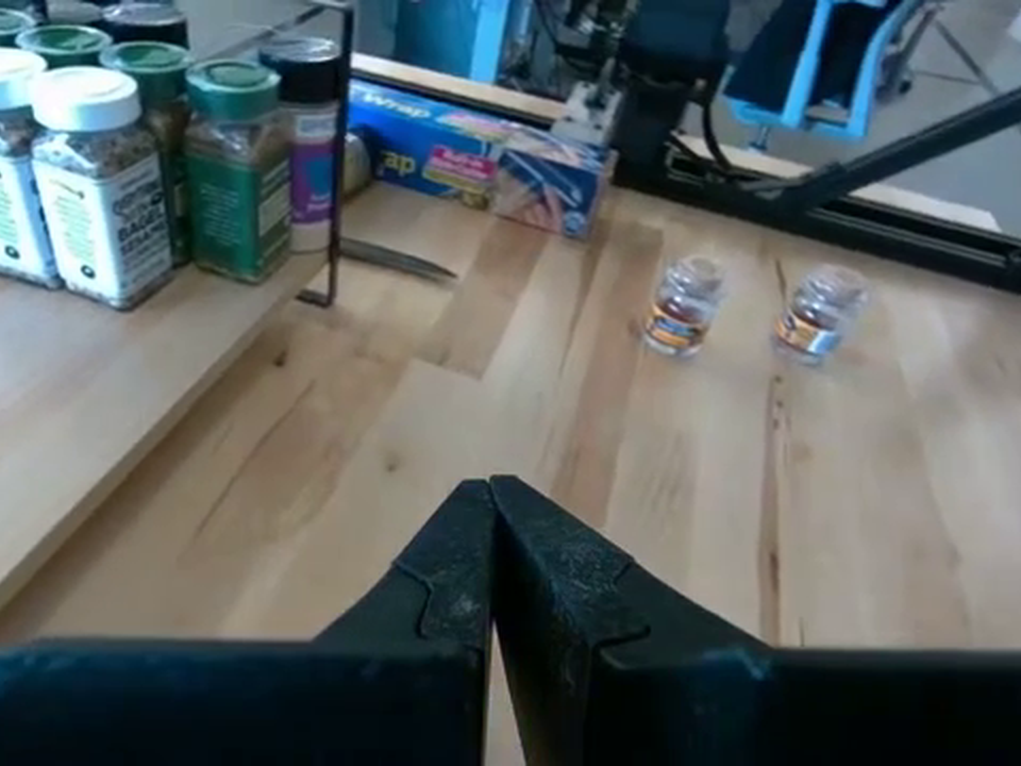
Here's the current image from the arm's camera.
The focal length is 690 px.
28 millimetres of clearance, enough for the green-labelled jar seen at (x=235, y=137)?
no
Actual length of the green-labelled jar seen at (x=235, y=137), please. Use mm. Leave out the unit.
109
